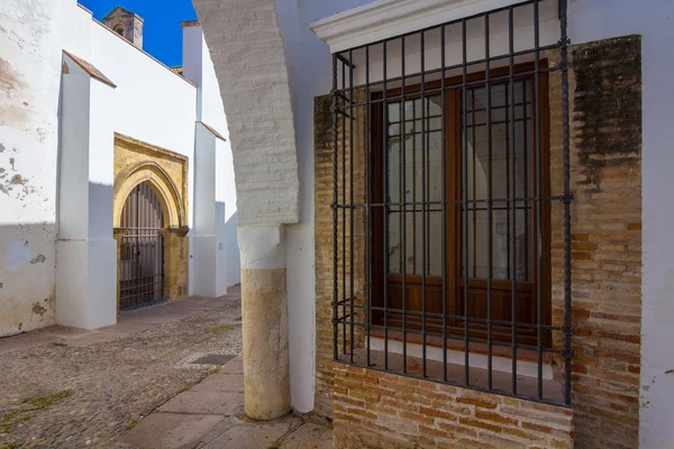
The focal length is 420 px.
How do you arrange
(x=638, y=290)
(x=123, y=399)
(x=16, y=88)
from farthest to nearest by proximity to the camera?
(x=16, y=88) → (x=123, y=399) → (x=638, y=290)

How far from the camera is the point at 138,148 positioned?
351 inches

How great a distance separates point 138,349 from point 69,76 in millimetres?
4961

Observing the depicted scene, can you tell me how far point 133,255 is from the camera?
9523mm

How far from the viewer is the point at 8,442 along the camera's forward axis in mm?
3354

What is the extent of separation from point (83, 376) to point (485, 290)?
467 centimetres

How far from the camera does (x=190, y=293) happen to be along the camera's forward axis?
36.0 ft

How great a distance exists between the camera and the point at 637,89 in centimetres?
241

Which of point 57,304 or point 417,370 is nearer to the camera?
point 417,370

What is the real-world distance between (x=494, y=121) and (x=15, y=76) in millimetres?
7417

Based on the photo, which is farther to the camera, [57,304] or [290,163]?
[57,304]

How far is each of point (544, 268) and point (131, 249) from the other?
898 centimetres

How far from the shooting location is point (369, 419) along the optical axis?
9.93 feet

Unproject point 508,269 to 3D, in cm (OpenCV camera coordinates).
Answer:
(122, 32, 300)

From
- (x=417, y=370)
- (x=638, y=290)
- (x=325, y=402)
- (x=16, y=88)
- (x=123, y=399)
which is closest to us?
(x=638, y=290)

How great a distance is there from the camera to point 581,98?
2.56 metres

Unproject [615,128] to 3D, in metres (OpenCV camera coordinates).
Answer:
(1.63, -0.56, 2.47)

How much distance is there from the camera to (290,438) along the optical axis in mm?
3281

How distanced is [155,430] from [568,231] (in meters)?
3.46

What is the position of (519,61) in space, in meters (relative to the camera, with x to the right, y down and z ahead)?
(1.26, -1.13, 2.89)

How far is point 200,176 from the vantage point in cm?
1098

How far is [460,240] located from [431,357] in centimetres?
90

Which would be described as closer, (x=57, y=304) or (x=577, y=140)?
(x=577, y=140)
